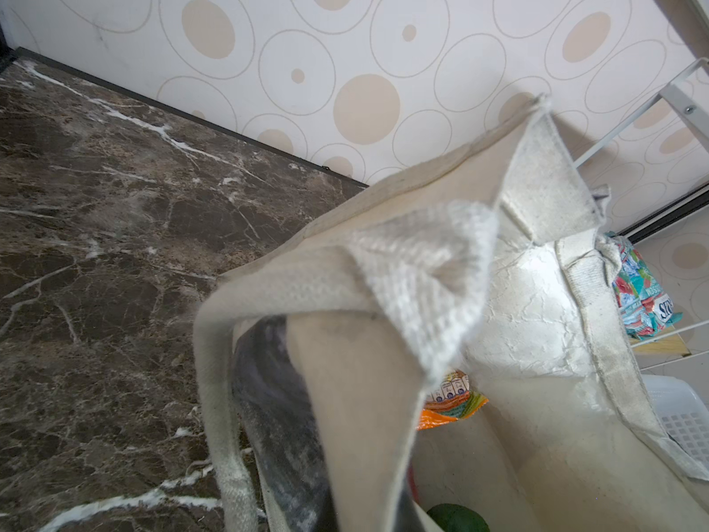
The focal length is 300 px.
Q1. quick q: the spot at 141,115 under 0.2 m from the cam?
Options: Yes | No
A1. No

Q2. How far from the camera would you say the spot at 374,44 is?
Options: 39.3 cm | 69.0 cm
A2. 39.3 cm

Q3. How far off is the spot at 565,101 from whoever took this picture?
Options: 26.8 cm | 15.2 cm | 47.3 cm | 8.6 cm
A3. 47.3 cm

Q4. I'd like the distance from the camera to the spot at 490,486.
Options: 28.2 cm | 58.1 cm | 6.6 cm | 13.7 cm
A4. 28.2 cm

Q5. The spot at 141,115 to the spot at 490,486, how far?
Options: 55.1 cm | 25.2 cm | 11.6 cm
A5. 55.1 cm

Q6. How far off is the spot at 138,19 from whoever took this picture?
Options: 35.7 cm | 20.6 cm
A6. 35.7 cm

